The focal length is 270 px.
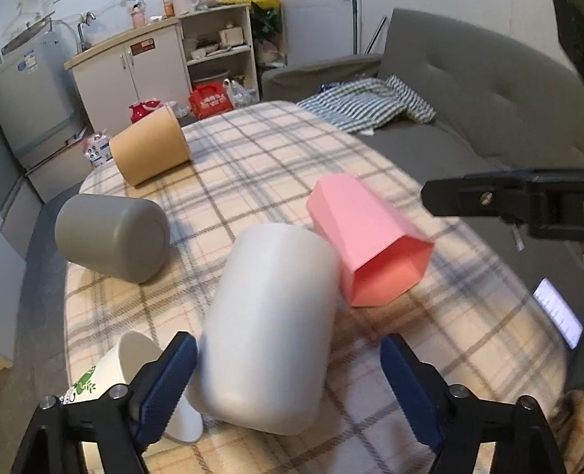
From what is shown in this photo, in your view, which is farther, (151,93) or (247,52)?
(247,52)

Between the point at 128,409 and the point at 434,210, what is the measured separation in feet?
0.492

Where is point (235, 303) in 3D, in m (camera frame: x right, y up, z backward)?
(-0.026, -0.031, -0.121)

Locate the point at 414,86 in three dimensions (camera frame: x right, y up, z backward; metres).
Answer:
(0.478, 0.606, -0.883)

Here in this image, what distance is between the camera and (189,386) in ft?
0.339

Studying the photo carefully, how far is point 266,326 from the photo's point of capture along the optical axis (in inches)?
4.42

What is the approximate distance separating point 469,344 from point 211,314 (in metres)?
0.181

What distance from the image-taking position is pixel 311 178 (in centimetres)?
29.6

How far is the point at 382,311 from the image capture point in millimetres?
186

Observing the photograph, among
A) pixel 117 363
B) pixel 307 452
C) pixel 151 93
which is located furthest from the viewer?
pixel 151 93

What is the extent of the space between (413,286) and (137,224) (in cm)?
21.7

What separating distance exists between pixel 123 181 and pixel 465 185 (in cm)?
39.0

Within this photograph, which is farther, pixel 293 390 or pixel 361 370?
pixel 361 370

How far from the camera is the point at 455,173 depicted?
2.140 feet

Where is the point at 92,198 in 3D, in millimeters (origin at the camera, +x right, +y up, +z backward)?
(-176, 39, -194)

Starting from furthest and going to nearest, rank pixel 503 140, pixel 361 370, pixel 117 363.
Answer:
pixel 503 140 → pixel 361 370 → pixel 117 363

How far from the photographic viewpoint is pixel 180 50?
1.331m

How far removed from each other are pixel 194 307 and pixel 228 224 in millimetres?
89

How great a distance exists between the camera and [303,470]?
115mm

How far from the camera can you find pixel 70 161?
4.205ft

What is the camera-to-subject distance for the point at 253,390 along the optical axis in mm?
94

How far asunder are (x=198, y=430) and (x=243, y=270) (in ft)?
0.338

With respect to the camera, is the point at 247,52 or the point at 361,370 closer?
the point at 361,370
